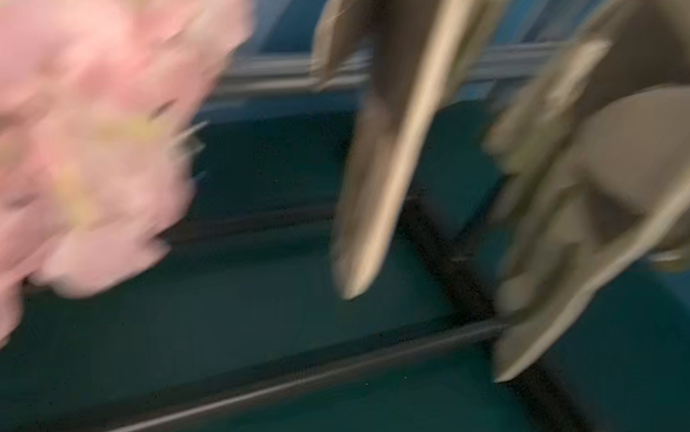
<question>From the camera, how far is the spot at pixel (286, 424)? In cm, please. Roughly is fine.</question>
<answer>Around 44 centimetres.</answer>
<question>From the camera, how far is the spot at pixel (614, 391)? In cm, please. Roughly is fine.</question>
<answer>Around 61 centimetres.</answer>
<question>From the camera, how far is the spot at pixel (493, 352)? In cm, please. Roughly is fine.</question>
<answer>Around 58 centimetres.</answer>
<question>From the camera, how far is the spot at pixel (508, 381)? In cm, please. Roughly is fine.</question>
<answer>Around 56 centimetres.</answer>
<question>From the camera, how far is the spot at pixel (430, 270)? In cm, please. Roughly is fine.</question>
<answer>Around 61 centimetres.</answer>
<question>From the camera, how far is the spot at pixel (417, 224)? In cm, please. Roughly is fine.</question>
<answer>Around 62 centimetres.</answer>
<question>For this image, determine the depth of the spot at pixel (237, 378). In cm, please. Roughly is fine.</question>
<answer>Around 45 centimetres.</answer>
